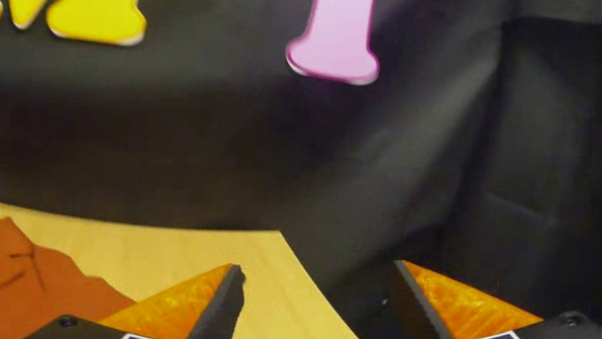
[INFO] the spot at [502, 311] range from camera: 8.4 centimeters
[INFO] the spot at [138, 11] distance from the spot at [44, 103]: 21.2 centimeters
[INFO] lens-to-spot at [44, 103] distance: 36.2 centimeters
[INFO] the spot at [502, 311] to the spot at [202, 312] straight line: 10.0 centimeters
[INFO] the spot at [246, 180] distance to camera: 53.9 centimeters
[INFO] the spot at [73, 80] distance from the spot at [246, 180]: 33.4 centimeters
